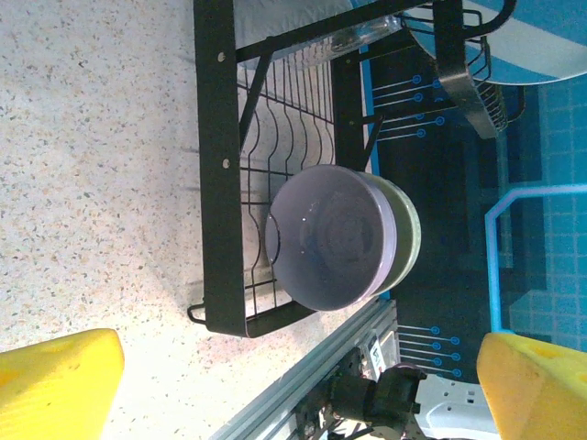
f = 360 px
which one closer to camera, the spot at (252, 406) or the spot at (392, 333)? spot at (252, 406)
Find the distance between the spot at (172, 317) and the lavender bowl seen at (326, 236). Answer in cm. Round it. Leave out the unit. 19
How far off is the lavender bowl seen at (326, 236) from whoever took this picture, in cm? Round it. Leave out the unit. 43
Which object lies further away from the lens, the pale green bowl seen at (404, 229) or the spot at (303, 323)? spot at (303, 323)
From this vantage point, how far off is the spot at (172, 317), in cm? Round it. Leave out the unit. 33
